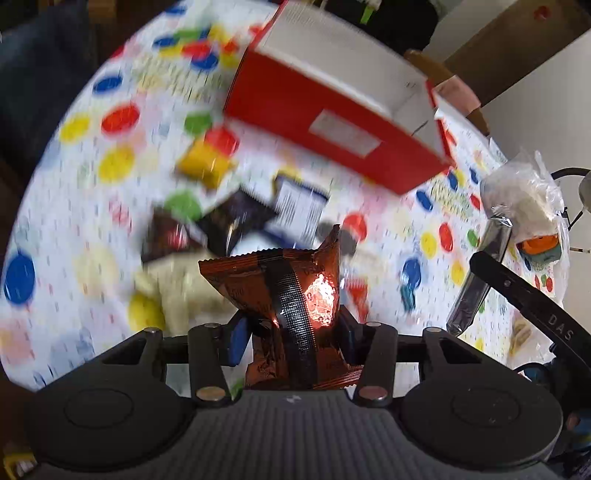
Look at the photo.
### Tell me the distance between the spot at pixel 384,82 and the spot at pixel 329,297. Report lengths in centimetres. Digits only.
44.9

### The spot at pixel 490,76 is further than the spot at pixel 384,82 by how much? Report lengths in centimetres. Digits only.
126.3

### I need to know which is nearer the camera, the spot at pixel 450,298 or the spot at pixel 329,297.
spot at pixel 329,297

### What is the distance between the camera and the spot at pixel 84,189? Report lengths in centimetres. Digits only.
21.4

